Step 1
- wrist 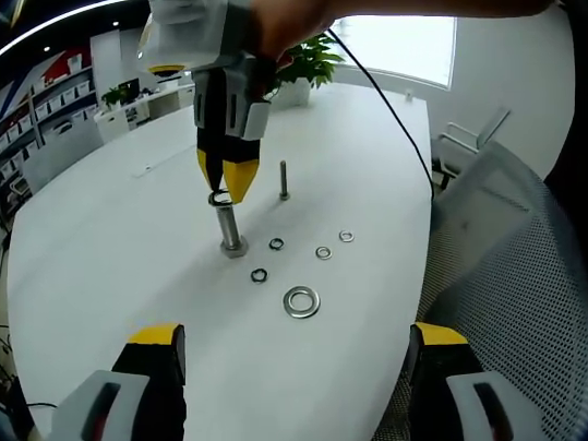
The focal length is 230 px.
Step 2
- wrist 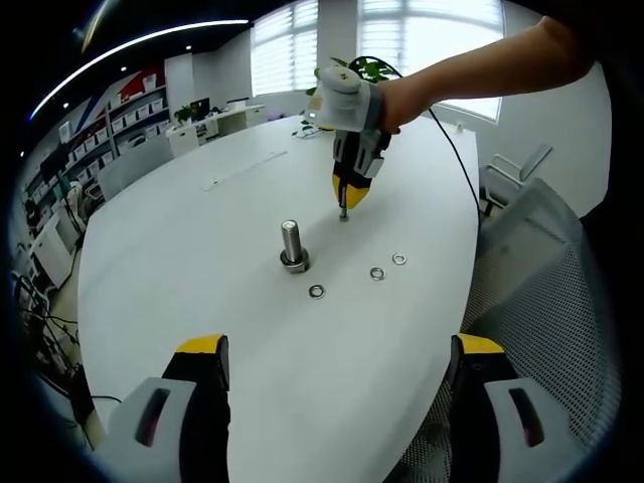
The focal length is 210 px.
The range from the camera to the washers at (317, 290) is 25cm.
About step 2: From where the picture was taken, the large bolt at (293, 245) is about 24cm away.
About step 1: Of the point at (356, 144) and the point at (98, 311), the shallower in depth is the point at (98, 311).
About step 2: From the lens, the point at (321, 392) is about 16cm away.
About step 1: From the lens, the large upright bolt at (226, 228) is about 24cm away.
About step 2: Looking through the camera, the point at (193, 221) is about 36cm away.
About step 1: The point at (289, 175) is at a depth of 42cm.
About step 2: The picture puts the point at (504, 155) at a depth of 179cm.
